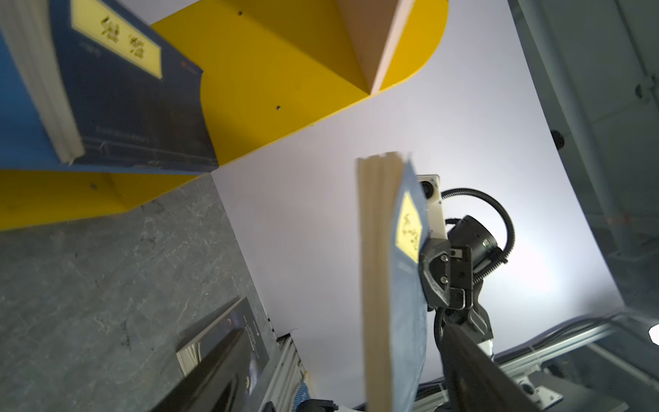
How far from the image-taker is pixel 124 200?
1.218ft

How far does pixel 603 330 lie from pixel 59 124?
1112mm

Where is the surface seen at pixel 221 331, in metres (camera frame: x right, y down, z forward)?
(-0.187, 0.204, 0.450)

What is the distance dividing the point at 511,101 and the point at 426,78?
25.4 centimetres

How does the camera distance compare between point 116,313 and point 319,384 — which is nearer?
point 116,313

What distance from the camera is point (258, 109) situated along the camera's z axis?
1.137 feet

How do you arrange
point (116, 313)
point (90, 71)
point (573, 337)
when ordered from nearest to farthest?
point (90, 71), point (116, 313), point (573, 337)

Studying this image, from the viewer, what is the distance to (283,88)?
34.1 centimetres

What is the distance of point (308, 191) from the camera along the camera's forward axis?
715 millimetres

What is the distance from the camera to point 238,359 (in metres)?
0.09

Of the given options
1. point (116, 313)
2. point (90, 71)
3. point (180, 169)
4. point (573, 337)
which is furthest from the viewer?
point (573, 337)

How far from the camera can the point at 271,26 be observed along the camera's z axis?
0.33 metres

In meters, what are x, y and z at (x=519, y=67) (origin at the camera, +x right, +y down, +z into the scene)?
(0.548, -0.375, 0.684)

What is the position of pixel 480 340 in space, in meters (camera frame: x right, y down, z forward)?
(0.210, 0.175, 0.340)

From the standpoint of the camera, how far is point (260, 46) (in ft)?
1.11

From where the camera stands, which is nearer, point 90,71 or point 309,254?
point 90,71

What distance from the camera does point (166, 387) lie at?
1.140 feet

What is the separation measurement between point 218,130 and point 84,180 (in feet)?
0.57

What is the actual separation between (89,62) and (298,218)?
0.55m

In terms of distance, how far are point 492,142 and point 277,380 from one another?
81.5 cm

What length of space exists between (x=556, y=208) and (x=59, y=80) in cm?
99.1

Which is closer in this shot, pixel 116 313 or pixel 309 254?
pixel 116 313

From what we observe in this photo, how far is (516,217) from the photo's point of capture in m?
0.70
